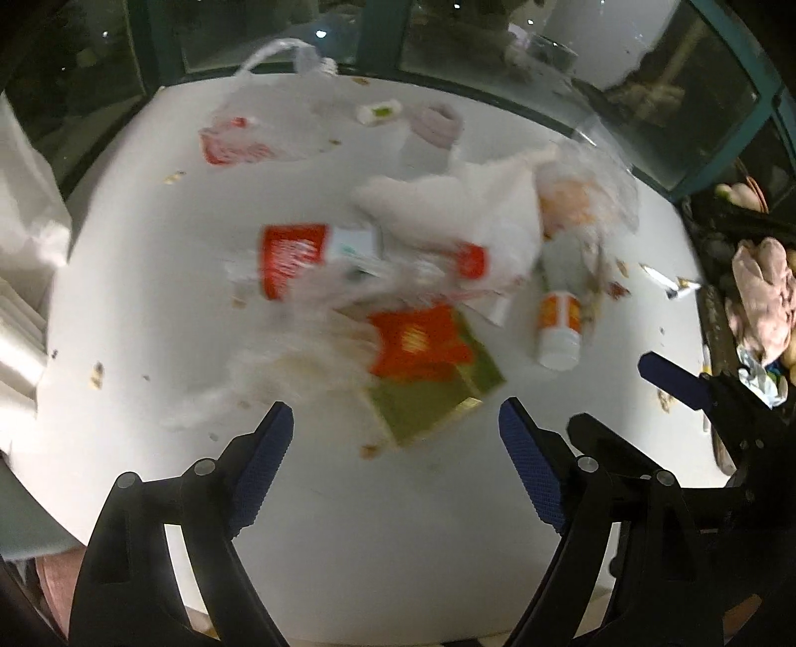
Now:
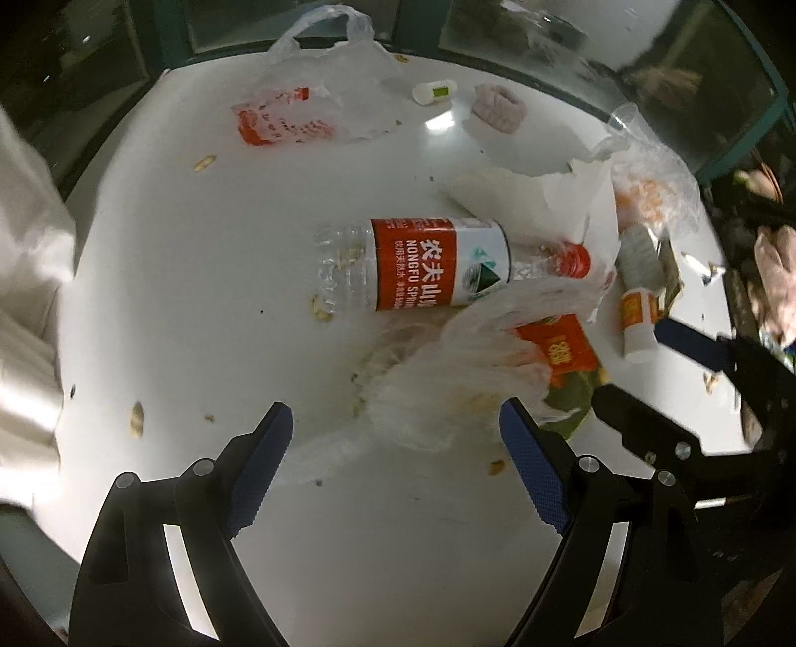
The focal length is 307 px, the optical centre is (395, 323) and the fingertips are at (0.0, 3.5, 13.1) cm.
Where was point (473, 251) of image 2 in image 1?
[344, 249]
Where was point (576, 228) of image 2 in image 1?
[478, 230]
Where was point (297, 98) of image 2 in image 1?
[237, 126]
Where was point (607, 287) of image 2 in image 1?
[515, 289]
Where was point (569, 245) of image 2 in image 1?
[463, 245]
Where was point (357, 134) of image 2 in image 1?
[295, 154]
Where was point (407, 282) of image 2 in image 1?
[284, 275]
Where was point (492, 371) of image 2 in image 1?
[332, 347]
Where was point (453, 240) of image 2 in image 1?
[328, 240]
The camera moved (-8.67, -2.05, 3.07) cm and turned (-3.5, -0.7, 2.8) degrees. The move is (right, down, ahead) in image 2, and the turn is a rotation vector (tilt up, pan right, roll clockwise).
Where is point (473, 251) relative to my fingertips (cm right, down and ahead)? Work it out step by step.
In image 1: (344, 249)
Lens distortion: small
Without the rotation = (344, 249) rotated by (3.5, 0.7, -2.8) degrees = (343, 232)
Parallax in x = 343 - 473 = -130 px
Pixels from centre = 343 - 395 = -52 px
Depth = (focal length * move right - pixels from centre * move ahead) / parallax = (307 * (-8.67) - (-52) * 3.07) / (-130) = (-2661.69 - (-159.64)) / (-130) = -2502.05 / (-130) = 19.2 cm
Right of the camera ~ 5.1 cm
Down from the camera ~ -4.7 cm
From the fingertips = (right, down, depth) - fingertips = (5.1, -4.7, 19.2) - (0.0, 3.5, 13.1) = (5.1, -8.2, 6.1) cm
Would closing now pinch that exact spot? no
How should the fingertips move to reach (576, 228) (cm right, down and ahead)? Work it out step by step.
In image 1: (478, 230)
Lens distortion: too large to triangulate
Estimated depth ~ 22.6 cm
Right of the camera ~ 15.9 cm
Down from the camera ~ -8.4 cm
From the fingertips = (right, down, depth) - fingertips = (15.9, -8.4, 22.6) - (0.0, 3.5, 13.1) = (15.9, -11.9, 9.5) cm
Would closing now pinch that exact spot? no
